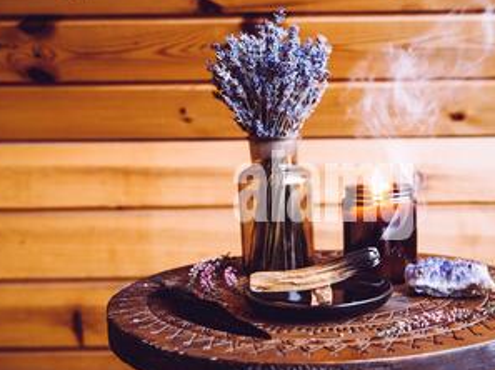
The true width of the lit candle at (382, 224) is 8 centimeters.
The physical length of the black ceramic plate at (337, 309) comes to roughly 13 centimeters.
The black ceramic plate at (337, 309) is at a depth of 90 centimeters.
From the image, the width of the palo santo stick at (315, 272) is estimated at 2 centimeters.
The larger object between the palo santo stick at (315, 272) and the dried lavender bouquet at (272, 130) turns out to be the dried lavender bouquet.
